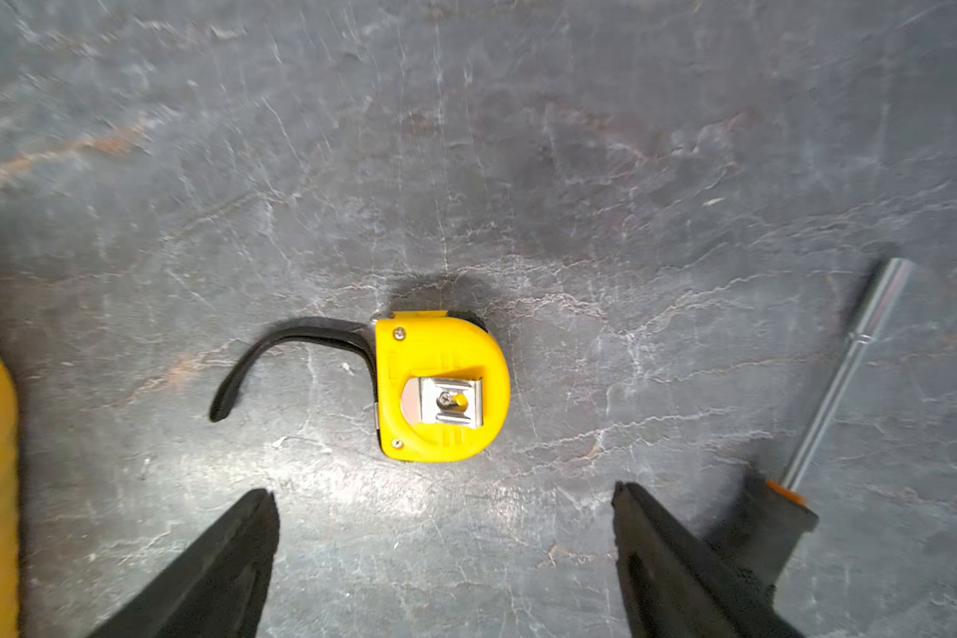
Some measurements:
Q1. How far in the gripper's pointing direction does the tape measure lie beyond the fingertips?
[A] 0.070 m
[B] 0.035 m
[C] 0.139 m
[D] 0.018 m
A1. A

Q2. What lateral offset do the fingertips have to make up to be aligned with the tape measure (meters)?
A2. left by 0.004 m

